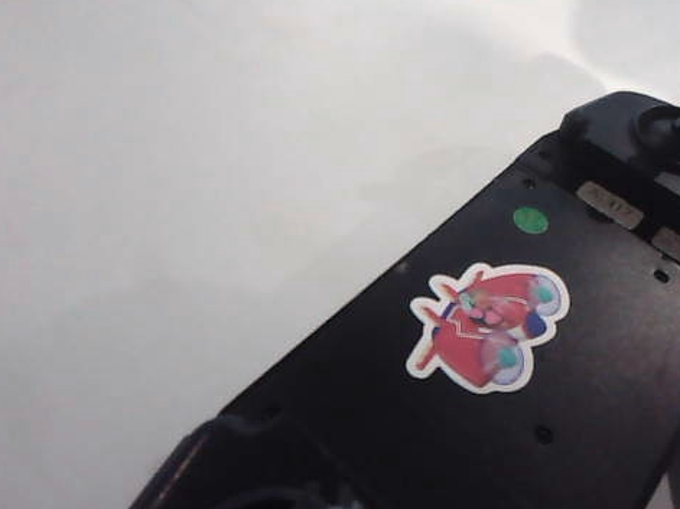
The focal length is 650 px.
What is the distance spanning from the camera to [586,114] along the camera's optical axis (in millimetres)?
205

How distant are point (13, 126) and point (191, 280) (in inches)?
2.86

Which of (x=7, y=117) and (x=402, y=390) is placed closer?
(x=402, y=390)

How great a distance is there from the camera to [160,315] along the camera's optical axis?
0.178 metres

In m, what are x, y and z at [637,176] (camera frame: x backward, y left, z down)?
(-0.192, -0.090, -0.024)

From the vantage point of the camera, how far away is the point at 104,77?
21.9 cm

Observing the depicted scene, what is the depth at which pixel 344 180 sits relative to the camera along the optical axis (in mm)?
217

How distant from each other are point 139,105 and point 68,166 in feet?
0.105

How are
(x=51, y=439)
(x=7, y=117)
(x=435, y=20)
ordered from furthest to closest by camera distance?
(x=435, y=20), (x=7, y=117), (x=51, y=439)

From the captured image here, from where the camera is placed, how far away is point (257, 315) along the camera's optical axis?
184 mm

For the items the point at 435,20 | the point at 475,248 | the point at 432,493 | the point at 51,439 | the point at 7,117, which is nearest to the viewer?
the point at 432,493

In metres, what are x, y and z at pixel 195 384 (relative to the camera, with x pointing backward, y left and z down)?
(-0.170, 0.036, 0.033)

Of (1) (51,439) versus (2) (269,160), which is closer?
(1) (51,439)

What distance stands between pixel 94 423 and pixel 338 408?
0.061 m

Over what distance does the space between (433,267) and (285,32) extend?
0.417 feet

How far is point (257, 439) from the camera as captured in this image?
13.3 centimetres

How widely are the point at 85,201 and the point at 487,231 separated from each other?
11.4 cm

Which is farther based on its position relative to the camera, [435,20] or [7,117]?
[435,20]

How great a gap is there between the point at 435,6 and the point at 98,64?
5.53 inches

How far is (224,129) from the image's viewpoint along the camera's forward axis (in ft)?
0.714

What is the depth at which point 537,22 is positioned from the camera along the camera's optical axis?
290mm

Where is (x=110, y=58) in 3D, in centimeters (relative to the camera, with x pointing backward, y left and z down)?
(-22.4, 7.6, -6.5)

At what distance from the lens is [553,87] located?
267mm
